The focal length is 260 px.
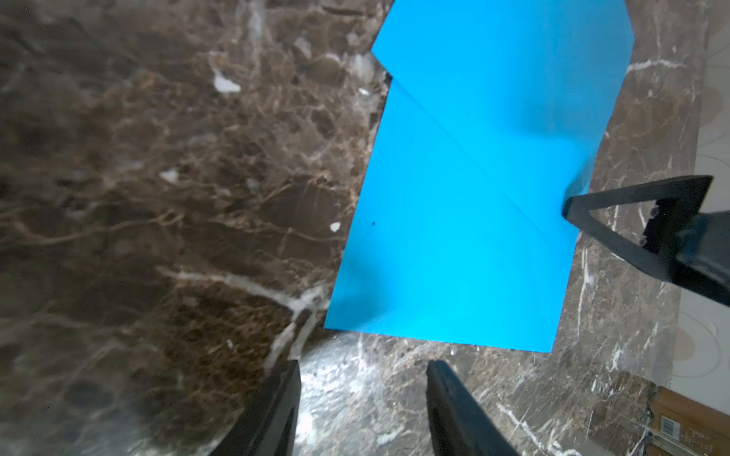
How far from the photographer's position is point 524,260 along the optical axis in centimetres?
16.6

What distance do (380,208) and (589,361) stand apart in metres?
0.26

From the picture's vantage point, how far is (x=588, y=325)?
0.724ft

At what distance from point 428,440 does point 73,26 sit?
0.20 meters

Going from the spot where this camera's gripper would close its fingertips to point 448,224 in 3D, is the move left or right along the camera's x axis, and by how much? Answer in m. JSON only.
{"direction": "right", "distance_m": 0.044}

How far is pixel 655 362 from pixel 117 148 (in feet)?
1.77

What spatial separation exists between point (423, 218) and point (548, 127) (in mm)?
115

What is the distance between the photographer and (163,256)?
77 mm

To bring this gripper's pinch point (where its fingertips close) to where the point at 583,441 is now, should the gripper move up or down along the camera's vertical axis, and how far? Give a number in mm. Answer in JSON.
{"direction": "down", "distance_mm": 137}

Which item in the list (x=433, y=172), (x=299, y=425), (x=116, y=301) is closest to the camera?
(x=116, y=301)

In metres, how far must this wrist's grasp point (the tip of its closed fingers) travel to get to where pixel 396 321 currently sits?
0.03

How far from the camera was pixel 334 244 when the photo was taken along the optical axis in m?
0.10

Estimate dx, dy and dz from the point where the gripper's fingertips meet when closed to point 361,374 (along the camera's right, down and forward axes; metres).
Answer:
(0.000, 0.011, 0.018)

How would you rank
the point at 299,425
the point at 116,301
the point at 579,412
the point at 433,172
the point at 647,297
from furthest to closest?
1. the point at 647,297
2. the point at 579,412
3. the point at 433,172
4. the point at 299,425
5. the point at 116,301

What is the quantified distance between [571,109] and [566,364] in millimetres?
185

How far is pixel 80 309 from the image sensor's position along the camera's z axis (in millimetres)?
69

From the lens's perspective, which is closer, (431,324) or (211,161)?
(211,161)

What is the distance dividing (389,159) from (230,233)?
2.68 inches

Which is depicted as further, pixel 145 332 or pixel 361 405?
pixel 361 405

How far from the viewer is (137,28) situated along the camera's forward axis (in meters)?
0.07

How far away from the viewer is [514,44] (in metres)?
0.14

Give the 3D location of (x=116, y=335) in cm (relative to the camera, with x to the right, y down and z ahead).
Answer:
(-7.0, 2.9, 7.3)

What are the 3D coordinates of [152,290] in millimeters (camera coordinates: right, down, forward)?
(-62, 18, 76)

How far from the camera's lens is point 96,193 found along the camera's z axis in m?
0.07

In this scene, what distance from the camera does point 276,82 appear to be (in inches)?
3.43

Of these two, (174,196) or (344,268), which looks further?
(344,268)

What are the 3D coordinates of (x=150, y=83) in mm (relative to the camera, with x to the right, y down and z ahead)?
(-59, -38, 72)
